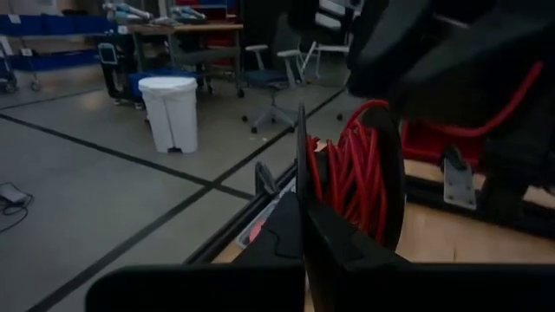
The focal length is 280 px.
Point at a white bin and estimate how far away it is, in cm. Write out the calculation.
Position in the image: (168, 91)
Edge pixels: (148, 115), (195, 114)
Size in pixels = sqrt((195 - 148)^2 + (115 - 114)^2) = 47 px
True size: about 37.9 cm
Depth = focal length * true size / size in pixels = 280 * 37.9 / 47 = 225.8 cm
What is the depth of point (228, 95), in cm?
417.0
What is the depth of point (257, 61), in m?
3.204
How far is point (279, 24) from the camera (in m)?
2.882
